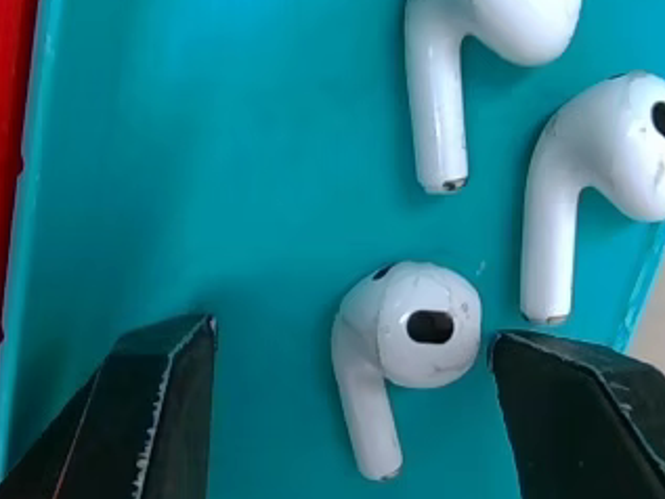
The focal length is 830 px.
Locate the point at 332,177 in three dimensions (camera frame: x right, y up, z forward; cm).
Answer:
(0.0, 0.8, 9.7)

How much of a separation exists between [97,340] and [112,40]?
0.035m

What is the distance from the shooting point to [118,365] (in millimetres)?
83

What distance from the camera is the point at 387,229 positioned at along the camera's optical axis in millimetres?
99

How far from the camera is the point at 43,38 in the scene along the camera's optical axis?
0.077 m

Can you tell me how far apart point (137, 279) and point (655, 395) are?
2.31 inches

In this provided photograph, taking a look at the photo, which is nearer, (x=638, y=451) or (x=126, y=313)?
(x=638, y=451)

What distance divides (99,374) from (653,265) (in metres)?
0.067

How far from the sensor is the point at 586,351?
0.091m

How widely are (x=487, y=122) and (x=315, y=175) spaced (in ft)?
0.069

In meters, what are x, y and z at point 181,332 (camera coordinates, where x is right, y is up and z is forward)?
(-0.017, -0.009, 0.092)

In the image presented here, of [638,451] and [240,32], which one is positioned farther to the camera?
[240,32]

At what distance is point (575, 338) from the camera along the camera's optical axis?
10.4 centimetres

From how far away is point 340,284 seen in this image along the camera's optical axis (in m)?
0.100

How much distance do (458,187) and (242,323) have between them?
3.0 cm

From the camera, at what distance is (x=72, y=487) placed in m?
0.063

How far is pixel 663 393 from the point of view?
0.259ft

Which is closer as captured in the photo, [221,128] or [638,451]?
[638,451]

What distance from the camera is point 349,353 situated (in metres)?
0.098

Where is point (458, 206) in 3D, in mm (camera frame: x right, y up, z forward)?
(15, 5, 100)
